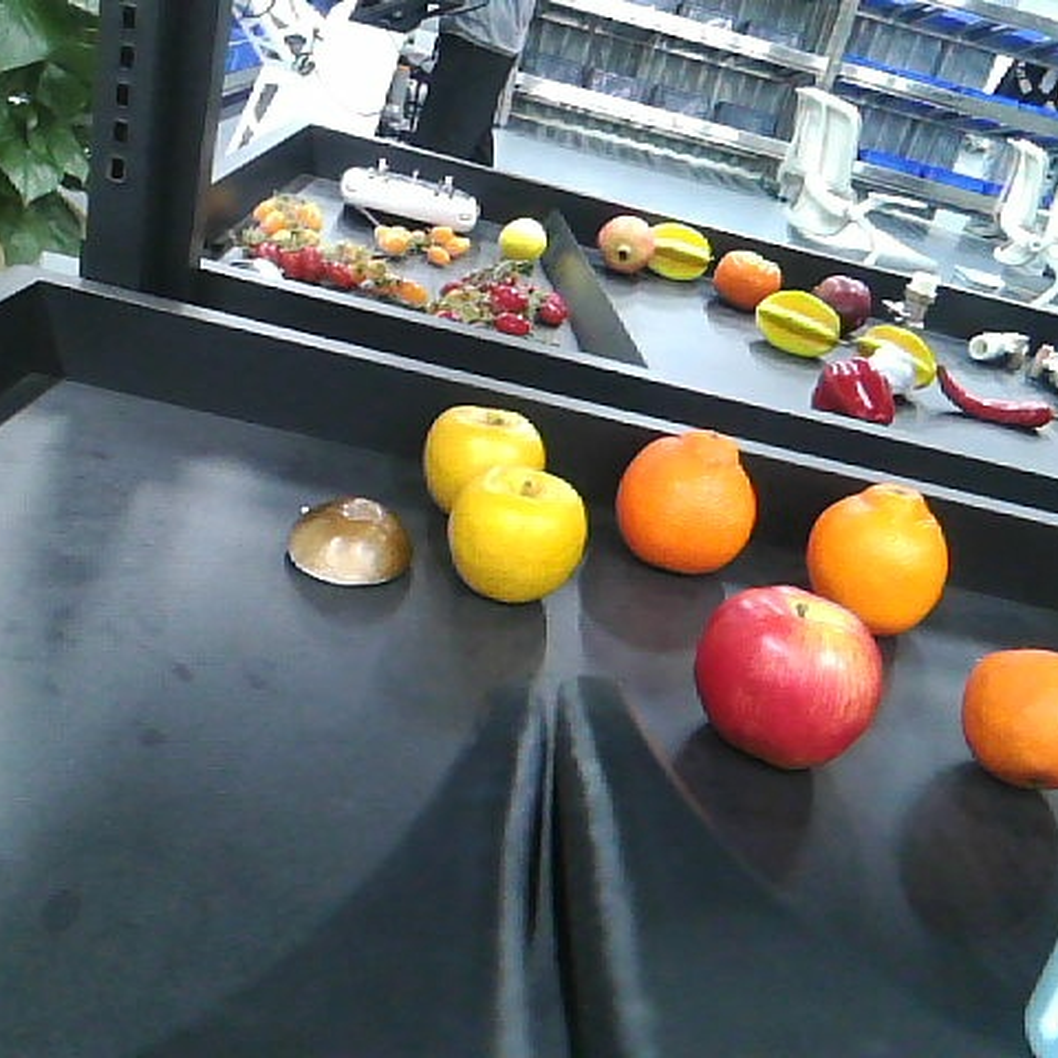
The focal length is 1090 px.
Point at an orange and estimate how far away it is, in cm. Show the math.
Pixel: (878, 552)
Opposite edges: (847, 497), (912, 627)
Span in the image = sqrt((912 - 847)**2 + (627 - 497)**2) = 145 px
Actual span ~ 9.5 cm
Depth = focal length * actual span / span in the image = 1090 * 9.5 / 145 = 71.4 cm
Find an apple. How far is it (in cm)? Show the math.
Pixel: (785, 660)
Opposite edges: (699, 637), (874, 715)
Span in the image = sqrt((874 - 699)**2 + (715 - 637)**2) = 192 px
Actual span ~ 9.4 cm
Depth = focal length * actual span / span in the image = 1090 * 9.4 / 192 = 53.4 cm
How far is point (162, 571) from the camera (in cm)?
59.8
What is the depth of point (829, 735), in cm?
53.9
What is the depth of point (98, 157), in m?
0.780
